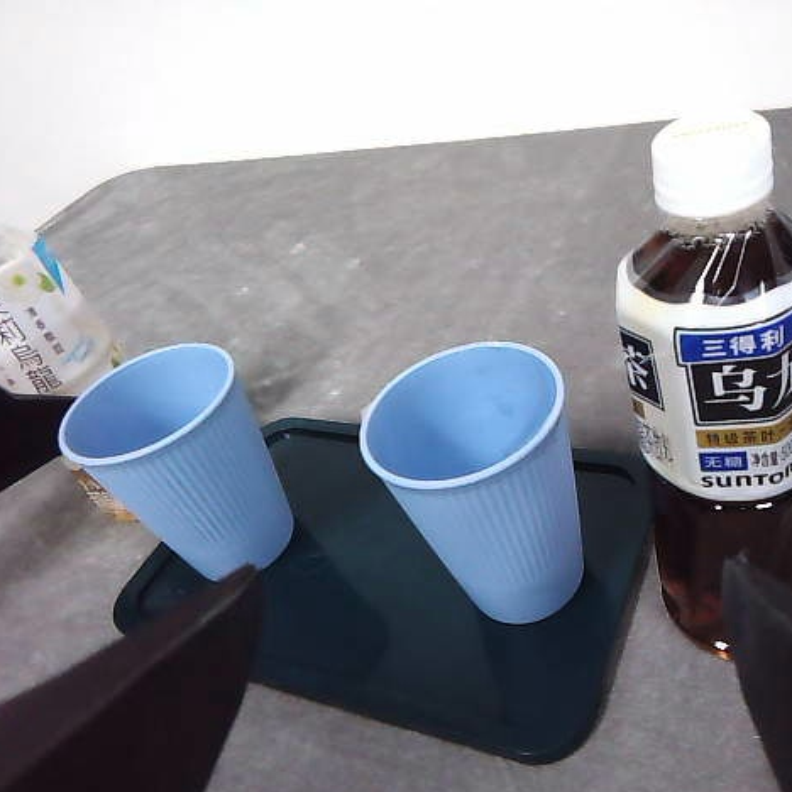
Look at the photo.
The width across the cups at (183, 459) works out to 7.2 cm.
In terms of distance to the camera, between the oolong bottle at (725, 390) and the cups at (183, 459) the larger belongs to the cups.
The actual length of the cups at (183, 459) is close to 11.9 cm.
